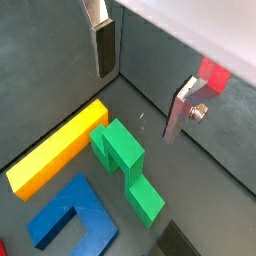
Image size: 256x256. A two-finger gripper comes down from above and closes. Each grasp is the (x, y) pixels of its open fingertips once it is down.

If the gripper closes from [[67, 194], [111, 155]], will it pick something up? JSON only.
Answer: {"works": false, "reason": "finger_hits_object"}

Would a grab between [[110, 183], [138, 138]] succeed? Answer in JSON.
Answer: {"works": true}

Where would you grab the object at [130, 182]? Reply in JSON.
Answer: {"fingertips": [[107, 177], [139, 141]]}

